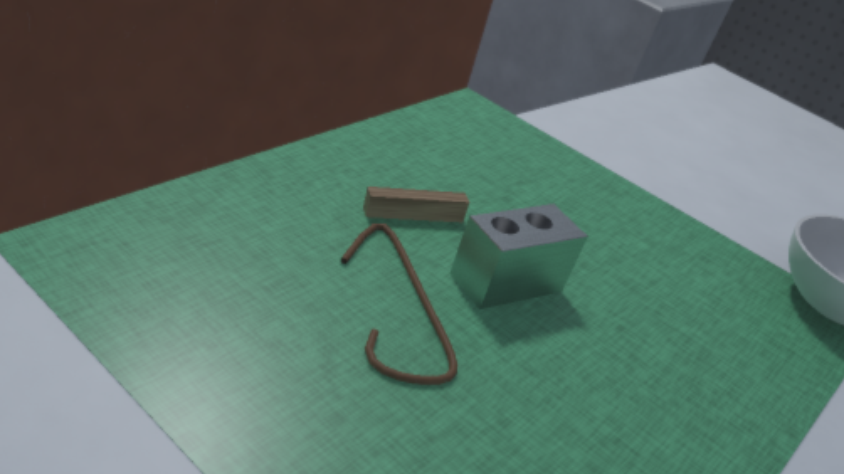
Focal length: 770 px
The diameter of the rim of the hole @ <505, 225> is 1.7 centimeters.
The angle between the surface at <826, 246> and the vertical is 30 degrees.
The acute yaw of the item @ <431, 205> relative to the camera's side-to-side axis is 14 degrees.
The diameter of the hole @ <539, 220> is 1.7 centimeters.
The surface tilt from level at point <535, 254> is 89 degrees.
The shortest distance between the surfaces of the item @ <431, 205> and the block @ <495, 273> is 4.7 centimeters.
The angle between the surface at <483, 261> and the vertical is 0 degrees.
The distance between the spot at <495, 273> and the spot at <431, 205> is 9.2 centimeters.
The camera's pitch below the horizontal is 34 degrees.
